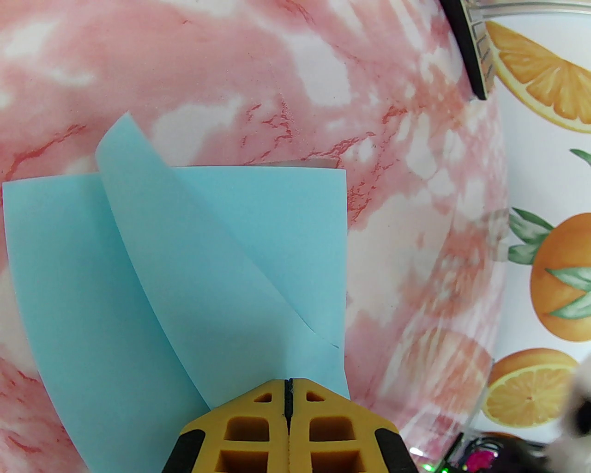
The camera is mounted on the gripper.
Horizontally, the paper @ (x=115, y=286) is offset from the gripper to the left.
